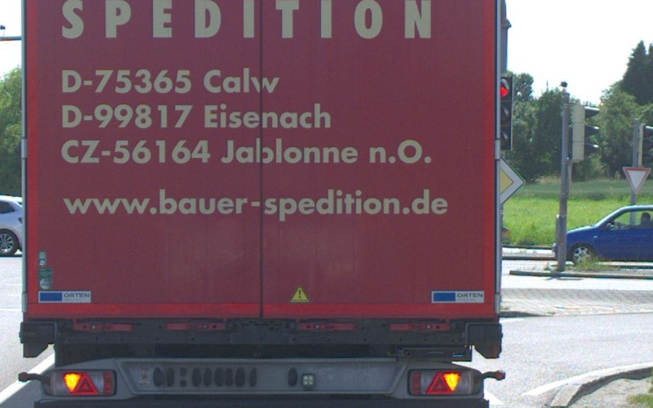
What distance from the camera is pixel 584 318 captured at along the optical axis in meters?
30.0

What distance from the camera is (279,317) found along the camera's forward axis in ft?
39.1

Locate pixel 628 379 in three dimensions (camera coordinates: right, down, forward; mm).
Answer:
(2624, 1511, 19605)

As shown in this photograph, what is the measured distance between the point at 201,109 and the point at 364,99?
891mm

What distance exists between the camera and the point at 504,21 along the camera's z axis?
1188 cm

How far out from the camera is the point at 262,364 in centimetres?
1408

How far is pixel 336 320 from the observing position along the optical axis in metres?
11.9

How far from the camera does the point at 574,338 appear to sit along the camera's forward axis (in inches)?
1028

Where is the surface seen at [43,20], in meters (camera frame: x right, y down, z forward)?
(-1.48, -0.95, 11.83)

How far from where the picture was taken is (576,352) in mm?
23905

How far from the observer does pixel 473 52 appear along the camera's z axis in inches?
469

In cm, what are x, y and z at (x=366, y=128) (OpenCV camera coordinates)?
(21, -39, 1191)

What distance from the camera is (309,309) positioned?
1192 cm

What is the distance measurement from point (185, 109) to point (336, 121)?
32.6 inches
